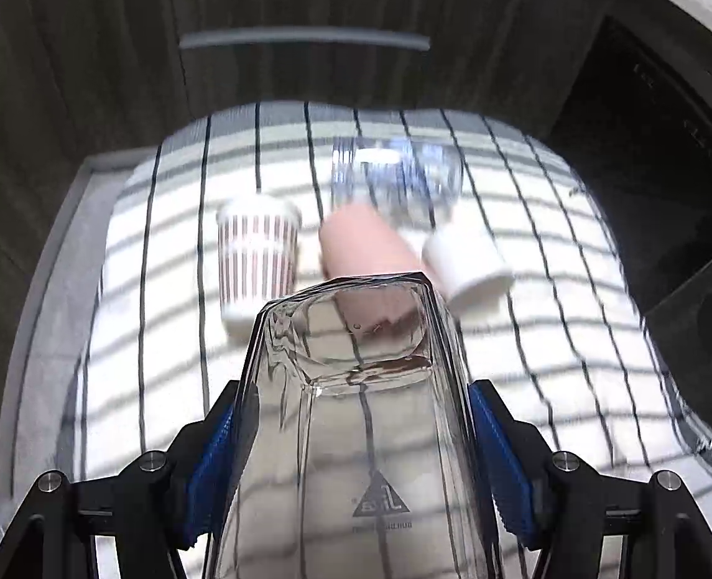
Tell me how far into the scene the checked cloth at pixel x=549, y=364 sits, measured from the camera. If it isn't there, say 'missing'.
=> 313 mm
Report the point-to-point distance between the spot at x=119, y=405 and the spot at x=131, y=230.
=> 178 mm
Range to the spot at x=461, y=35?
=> 728 mm
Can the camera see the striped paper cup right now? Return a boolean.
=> True
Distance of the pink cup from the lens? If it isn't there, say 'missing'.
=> 275 mm
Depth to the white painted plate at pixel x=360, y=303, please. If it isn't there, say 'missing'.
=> missing
